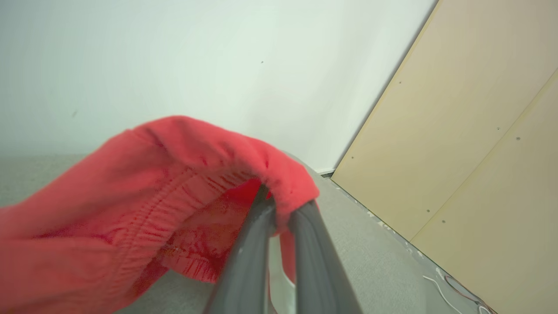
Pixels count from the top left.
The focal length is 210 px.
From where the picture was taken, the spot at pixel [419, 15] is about 91.7 cm away.
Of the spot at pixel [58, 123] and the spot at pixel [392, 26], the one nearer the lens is the spot at pixel [58, 123].
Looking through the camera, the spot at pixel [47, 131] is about 36.9 cm away.
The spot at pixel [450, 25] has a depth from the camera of 80.6 cm.
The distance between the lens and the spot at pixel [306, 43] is 63.1 cm.
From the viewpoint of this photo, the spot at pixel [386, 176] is 106.5 cm away.
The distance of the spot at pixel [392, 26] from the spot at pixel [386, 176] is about 67.1 cm.
